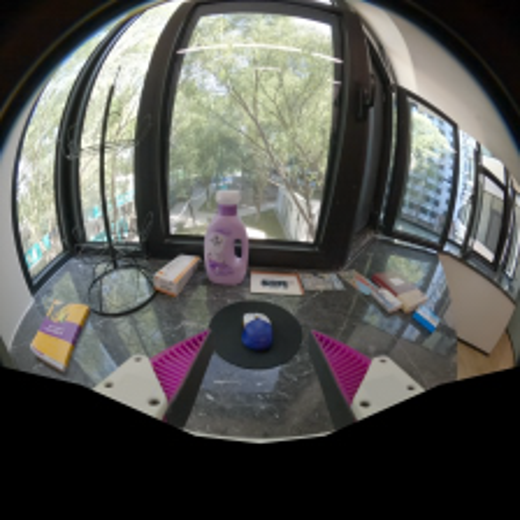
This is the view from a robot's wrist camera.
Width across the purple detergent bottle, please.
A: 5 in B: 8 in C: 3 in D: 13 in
A
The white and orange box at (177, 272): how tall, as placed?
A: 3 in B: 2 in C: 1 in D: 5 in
B
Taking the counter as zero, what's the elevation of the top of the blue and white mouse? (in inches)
2 in
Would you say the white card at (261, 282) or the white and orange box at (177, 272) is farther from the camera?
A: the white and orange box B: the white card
B
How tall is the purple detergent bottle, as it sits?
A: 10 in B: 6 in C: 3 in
A
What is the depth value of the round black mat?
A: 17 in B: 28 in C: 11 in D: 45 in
A
